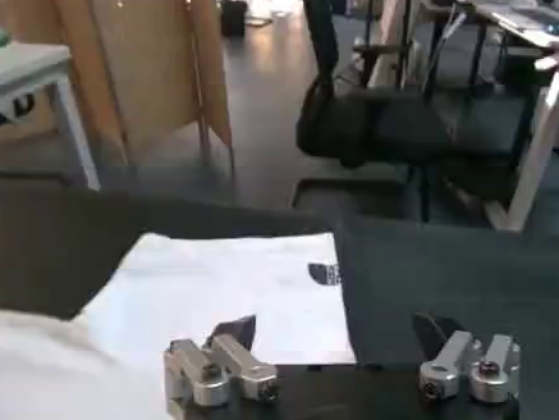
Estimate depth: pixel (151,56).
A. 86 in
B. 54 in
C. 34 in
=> A
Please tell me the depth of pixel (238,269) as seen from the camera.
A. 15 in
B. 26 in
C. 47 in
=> A
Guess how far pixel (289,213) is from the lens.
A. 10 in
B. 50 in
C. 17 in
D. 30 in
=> C
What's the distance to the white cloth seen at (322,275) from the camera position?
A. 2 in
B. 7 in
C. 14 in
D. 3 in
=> C
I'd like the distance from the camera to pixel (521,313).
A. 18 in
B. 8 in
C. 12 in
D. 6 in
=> C
